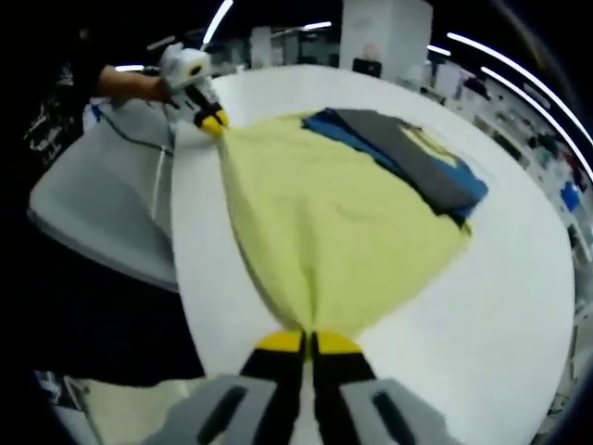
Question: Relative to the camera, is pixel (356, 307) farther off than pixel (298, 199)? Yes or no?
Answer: No.

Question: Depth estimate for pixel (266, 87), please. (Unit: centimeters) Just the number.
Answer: 55.4

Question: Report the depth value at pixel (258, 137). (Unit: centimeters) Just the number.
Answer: 27.1

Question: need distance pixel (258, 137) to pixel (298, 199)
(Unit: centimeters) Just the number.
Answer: 17.1

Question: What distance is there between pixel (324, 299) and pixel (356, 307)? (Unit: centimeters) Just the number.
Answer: 2.2

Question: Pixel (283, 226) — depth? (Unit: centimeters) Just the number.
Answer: 15.8

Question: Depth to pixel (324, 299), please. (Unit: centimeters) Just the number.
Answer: 12.3

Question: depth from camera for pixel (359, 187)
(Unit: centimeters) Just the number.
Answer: 20.8

